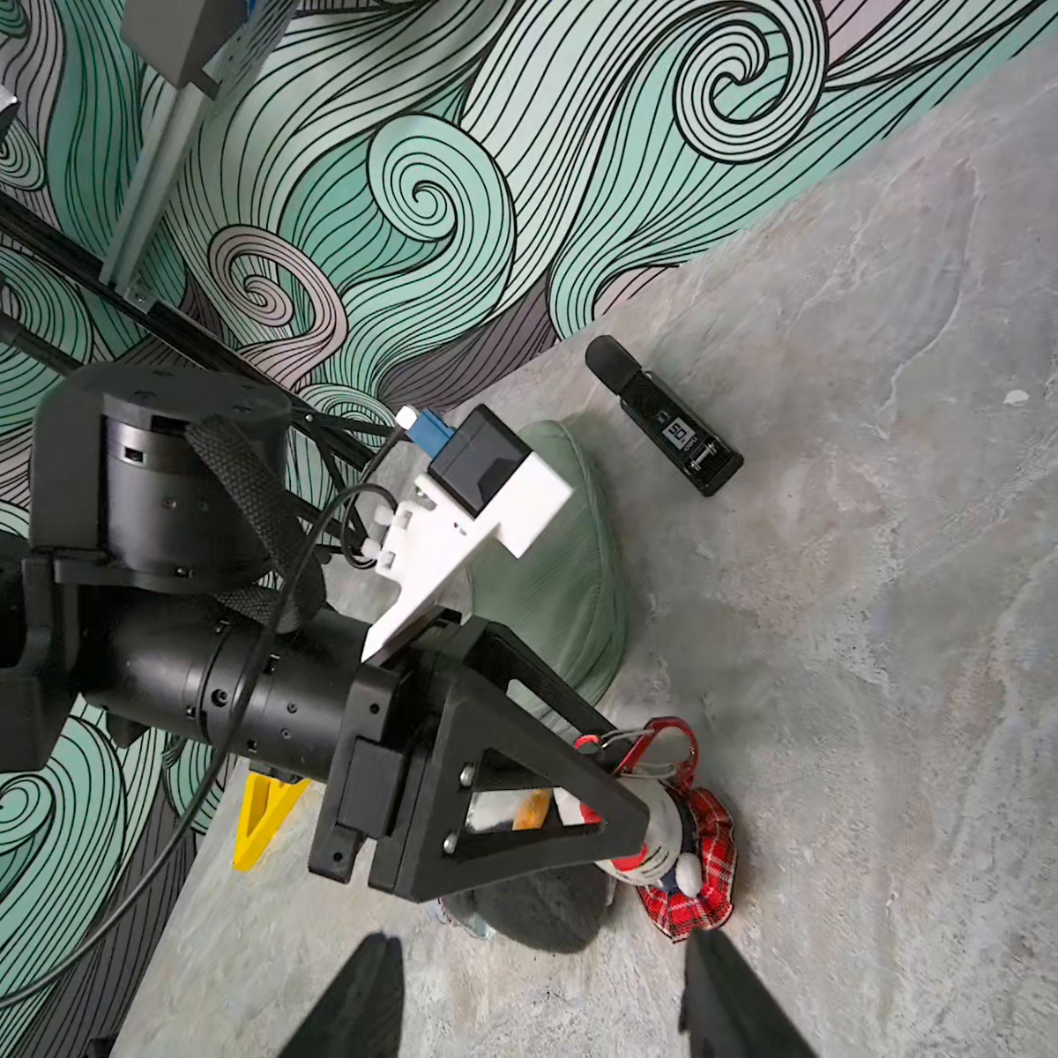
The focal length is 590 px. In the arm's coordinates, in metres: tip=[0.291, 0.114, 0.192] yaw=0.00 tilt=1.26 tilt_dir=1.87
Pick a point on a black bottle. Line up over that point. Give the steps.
Black bottle: at (665, 431)
Going straight down, the gripper lands at: (914, 960)
Offset right in the image ≈ -0.045 m
Offset up in the image ≈ 0.260 m
Image right, in the arm's axes = (cos(yaw), sin(yaw)) = (cos(0.00), sin(0.00)) = (1.000, 0.000)
Image up, in the arm's axes = (-sin(yaw), cos(yaw)) = (0.000, 1.000)
Move = offset right * image right + offset up * image up = -0.045 * (1.000, 0.000) + 0.260 * (0.000, 1.000) = (-0.045, 0.260) m
New position = tip + move = (0.291, 0.114) + (-0.045, 0.260) = (0.246, 0.374) m
Length of the move = sqrt((-0.045)^2 + 0.260^2) = 0.264 m
Lined up before the move (within 0.02 m)? 0.264 >= 0.02, so no
